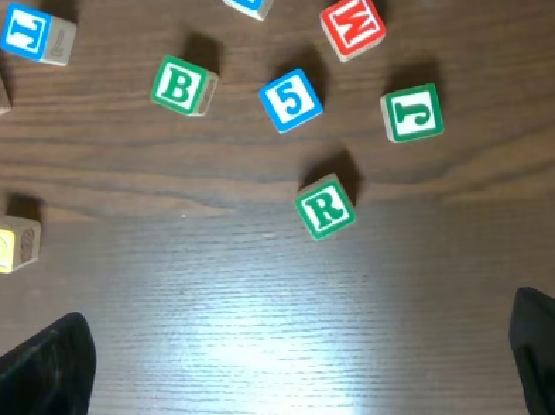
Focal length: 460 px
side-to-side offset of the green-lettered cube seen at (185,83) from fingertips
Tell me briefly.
About 6.4 centimeters left, I think.

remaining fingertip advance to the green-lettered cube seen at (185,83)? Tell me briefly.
Still 20.8 centimeters.

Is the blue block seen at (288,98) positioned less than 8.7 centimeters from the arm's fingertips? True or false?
False

